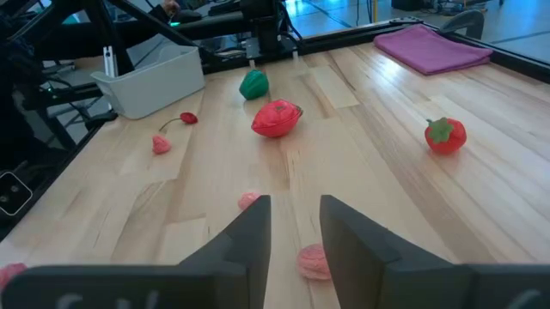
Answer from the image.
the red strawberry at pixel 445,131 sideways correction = 17 cm to the right
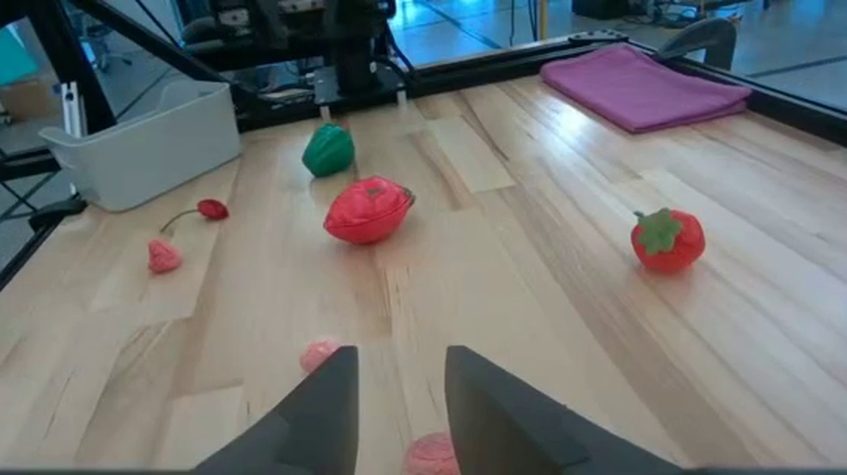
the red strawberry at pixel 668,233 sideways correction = 17 cm to the right
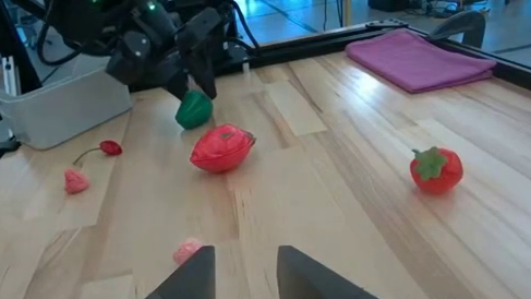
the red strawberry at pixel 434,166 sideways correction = 17 cm to the right
